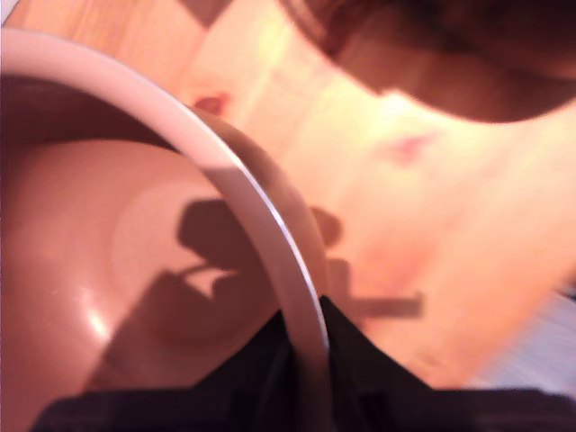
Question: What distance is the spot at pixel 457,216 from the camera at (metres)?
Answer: The camera is 0.261 metres from the spot at pixel 457,216.

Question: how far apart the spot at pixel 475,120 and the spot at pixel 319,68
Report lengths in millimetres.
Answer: Around 102 millimetres, point to point.

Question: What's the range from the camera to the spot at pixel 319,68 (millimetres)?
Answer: About 262 millimetres from the camera.

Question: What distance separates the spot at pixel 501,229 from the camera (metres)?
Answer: I'd estimate 0.258 metres.

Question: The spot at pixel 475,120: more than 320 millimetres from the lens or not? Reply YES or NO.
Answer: NO

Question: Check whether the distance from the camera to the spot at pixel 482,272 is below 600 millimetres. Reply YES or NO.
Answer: YES

